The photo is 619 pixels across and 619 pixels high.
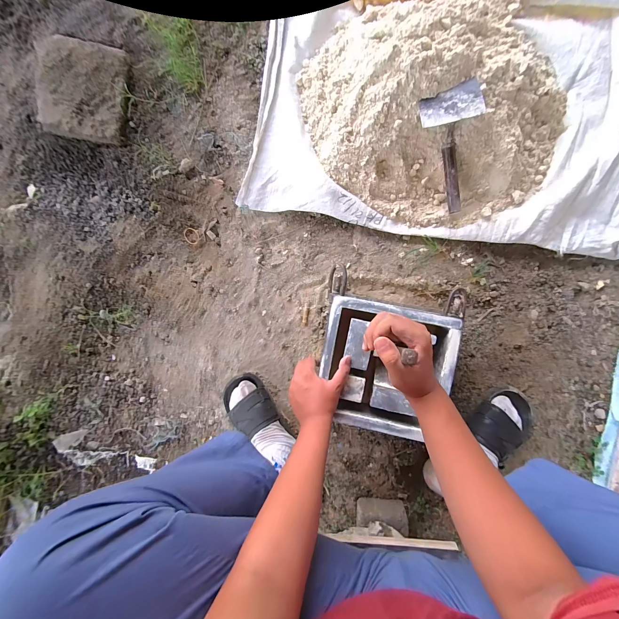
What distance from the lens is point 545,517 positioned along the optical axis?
399 mm

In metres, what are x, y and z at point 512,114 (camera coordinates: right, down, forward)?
(0.391, -0.374, 0.517)

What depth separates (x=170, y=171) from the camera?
658 mm

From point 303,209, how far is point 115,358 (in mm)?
624

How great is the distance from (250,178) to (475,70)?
481 mm

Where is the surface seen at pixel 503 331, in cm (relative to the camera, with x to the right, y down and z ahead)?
(43.9, 5.0, 60.8)

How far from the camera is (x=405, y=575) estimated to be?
0.386 metres

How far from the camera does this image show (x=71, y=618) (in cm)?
19.6

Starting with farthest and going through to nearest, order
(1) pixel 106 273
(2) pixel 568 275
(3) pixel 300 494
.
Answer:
(1) pixel 106 273
(2) pixel 568 275
(3) pixel 300 494

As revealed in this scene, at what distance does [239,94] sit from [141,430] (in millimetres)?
876

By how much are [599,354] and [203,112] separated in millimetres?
1059

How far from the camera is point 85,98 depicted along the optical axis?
0.612 meters

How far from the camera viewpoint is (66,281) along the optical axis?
2.261 feet

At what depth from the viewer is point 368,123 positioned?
1.760 feet

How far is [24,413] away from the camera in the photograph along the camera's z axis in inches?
26.72

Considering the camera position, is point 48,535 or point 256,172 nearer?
point 48,535

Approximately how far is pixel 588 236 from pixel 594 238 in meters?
0.013

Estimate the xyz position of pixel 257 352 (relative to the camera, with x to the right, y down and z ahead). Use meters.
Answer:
(-0.133, 0.108, 0.680)

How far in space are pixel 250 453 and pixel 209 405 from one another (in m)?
0.260

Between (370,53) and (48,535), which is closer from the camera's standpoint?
(48,535)

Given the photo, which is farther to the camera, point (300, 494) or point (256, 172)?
point (256, 172)

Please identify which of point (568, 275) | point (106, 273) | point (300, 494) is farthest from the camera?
point (106, 273)

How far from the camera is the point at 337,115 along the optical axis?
22.16 inches
